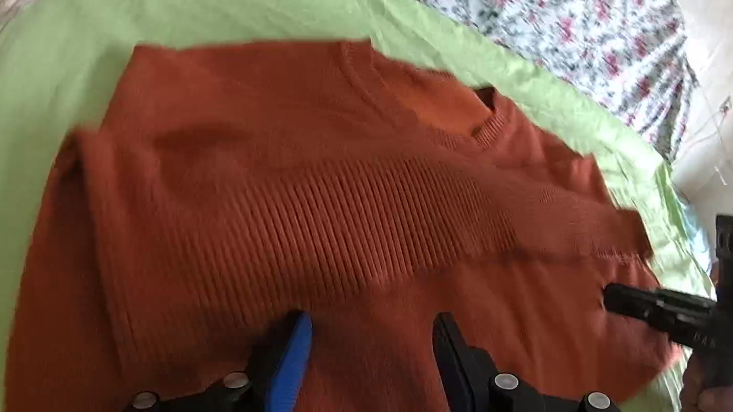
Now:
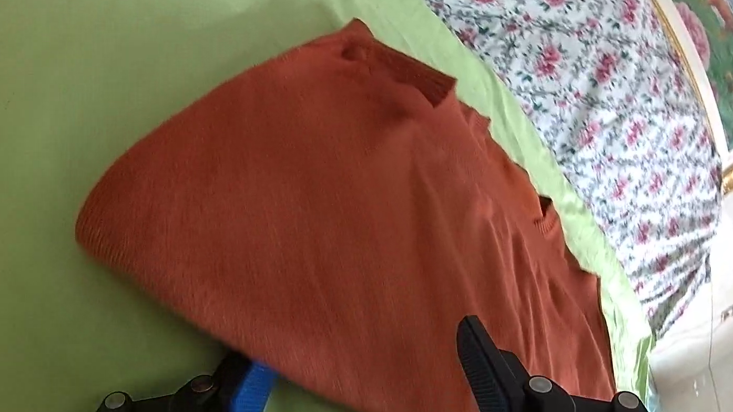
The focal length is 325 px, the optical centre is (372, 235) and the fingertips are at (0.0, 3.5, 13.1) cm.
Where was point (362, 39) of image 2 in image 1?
[158, 65]
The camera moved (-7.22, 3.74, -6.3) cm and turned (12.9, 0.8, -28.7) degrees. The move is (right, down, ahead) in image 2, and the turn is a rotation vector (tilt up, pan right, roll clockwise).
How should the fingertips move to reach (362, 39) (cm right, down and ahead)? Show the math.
Same point in image 1: (158, 65)
Lens distortion: too large to triangulate
Depth: about 22.8 cm
Right of the camera: about -0.8 cm
Down from the camera: about -15.9 cm
Offset = (right, down, depth) - fingertips = (-0.8, -15.9, 22.8) - (0.0, 3.5, 13.1) = (-0.8, -19.4, 9.7) cm
Is that point where the fingertips would close? no
